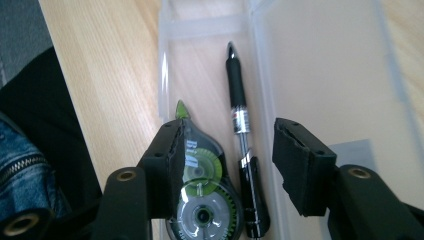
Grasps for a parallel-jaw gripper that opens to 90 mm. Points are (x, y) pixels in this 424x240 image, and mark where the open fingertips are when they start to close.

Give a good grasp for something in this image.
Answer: [[213, 90], [257, 85]]

